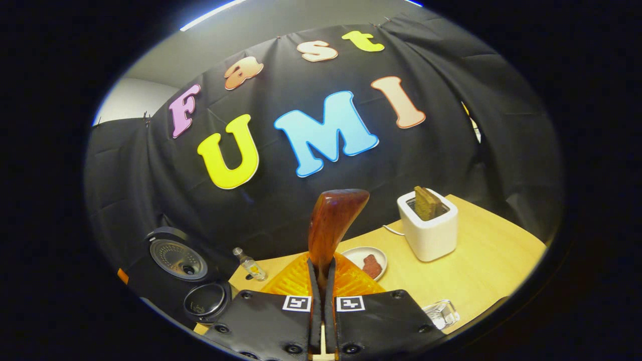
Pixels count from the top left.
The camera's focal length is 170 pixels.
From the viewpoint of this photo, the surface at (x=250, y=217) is 0.725 m away.
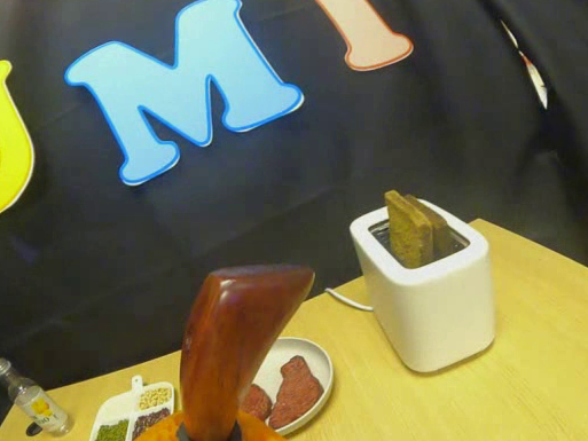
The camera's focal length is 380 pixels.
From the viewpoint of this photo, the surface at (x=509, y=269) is 0.537 m away.
